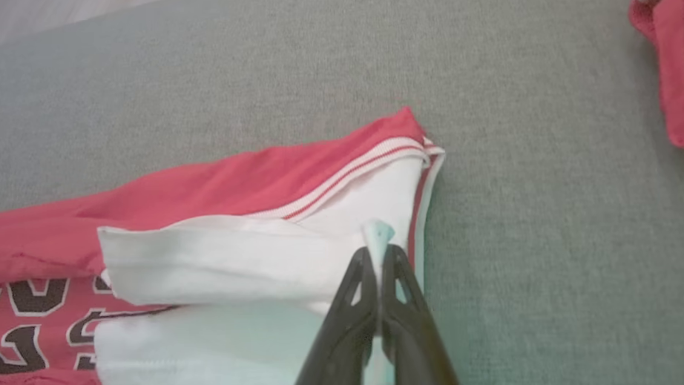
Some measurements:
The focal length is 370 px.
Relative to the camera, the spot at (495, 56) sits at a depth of 22 centimeters.
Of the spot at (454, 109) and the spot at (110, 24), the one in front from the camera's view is the spot at (454, 109).
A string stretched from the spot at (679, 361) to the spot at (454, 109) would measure 16 centimeters.
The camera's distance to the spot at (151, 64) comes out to 30 centimeters.
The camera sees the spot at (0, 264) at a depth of 21 centimeters.
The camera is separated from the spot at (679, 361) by 13 centimeters.
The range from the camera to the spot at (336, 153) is 19 centimeters.
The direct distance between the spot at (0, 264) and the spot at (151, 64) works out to 17 centimeters.
